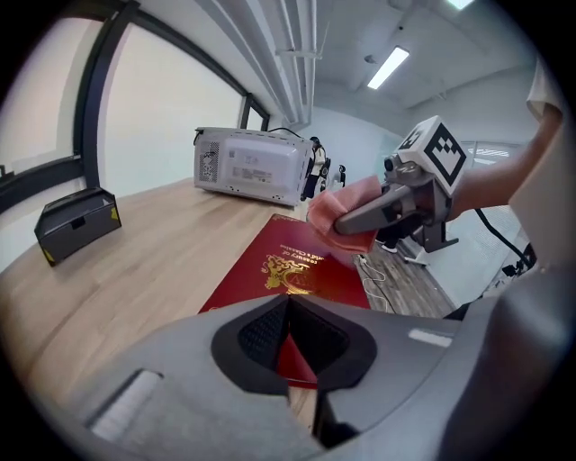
In terms of distance from the camera, by what margin does the spot at pixel column 219, row 109 exceed the cloth near column 346, row 204, in mm? Don't use digits.
nine hundred thirty millimetres
For this image, determine the depth of the book near column 297, row 269. Report lengths in mm. Don't use digits.
one hundred seventy-five millimetres
Calculate the distance from the cloth near column 346, row 204 to the book near column 297, row 269. Report lengths in mm. Don't use digits.
one hundred ten millimetres
Distance of the spot at pixel column 192, row 182 from the lens, in mm? Don't use digits.
six hundred thirty-five millimetres
please estimate depth for the spot at pixel column 279, row 303
Report lengths in mm. Don't use digits.
ninety-four millimetres
Distance between the spot at pixel column 192, row 182 and the spot at pixel column 379, row 300 please
Report lengths in mm. Don't use digits.
one thousand nine hundred twenty-one millimetres
